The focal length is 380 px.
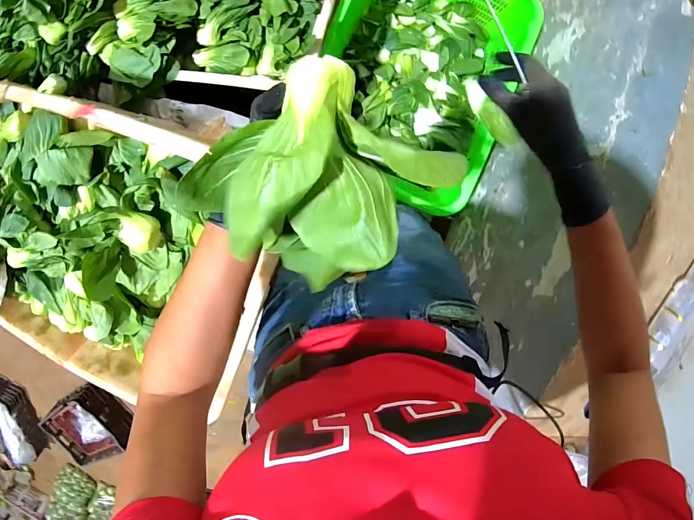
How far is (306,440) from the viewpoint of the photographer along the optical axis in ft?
0.644

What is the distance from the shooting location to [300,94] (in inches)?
9.68

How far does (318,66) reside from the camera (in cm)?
23.9

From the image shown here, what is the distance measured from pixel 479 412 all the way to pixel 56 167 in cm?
61.1

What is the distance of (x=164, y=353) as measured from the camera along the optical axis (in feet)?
0.939

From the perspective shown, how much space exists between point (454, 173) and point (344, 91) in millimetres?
98

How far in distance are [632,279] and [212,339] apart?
0.376 meters

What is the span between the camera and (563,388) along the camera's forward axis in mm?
511

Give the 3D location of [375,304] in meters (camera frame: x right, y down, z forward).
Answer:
(0.032, 0.050, 0.425)

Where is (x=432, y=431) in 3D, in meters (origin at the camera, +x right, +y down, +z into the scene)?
(0.049, 0.096, 0.195)

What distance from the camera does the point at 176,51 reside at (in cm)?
72.9

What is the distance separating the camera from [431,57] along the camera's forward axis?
98.4cm

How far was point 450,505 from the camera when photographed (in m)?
0.155

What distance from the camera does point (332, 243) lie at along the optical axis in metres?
0.248

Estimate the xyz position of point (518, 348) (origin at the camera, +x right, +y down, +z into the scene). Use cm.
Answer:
(31.4, 15.6, 62.5)
